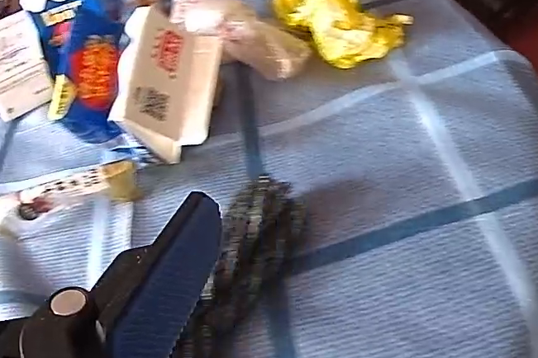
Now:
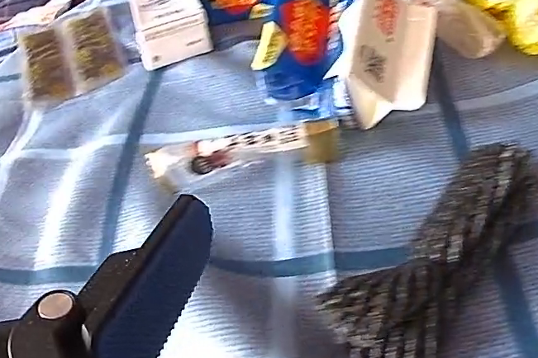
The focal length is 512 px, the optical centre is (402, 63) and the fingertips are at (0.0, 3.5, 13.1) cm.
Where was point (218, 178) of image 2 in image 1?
[48, 222]
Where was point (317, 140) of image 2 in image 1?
[116, 181]
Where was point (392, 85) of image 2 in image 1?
[177, 121]
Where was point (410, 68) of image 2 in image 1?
[195, 102]
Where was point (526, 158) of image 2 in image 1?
[282, 191]
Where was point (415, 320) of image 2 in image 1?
[174, 355]
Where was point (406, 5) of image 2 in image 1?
[192, 38]
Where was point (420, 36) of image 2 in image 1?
[205, 69]
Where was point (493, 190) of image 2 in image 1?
[246, 226]
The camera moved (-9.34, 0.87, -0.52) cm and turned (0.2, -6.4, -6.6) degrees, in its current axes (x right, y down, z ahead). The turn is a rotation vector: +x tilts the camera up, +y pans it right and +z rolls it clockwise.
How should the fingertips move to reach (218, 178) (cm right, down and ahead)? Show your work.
In image 1: (48, 222)
Lens distortion: too large to triangulate
Depth ≈ 27.9 cm
Right of the camera ≈ -10.7 cm
Down from the camera ≈ 6.7 cm
Offset = (right, down, depth) - fingertips = (-10.7, 6.7, 27.9) - (0.0, 3.5, 13.1) = (-10.7, 3.2, 14.8) cm
Would the fingertips close on that exact spot? no
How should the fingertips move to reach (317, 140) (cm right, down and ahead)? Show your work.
In image 1: (116, 181)
Lens distortion: too large to triangulate
Depth ≈ 27.4 cm
Right of the camera = (x - centre x) * depth / focal length = (317 - 402) * 27.4 / 512 = -4.5 cm
Down from the camera = (y - centre y) * depth / focal length = (140 - 63) * 27.4 / 512 = 4.1 cm
Offset = (right, down, depth) - fingertips = (-4.5, 4.1, 27.4) - (0.0, 3.5, 13.1) = (-4.5, 0.6, 14.3) cm
Would the fingertips close on that exact spot? no
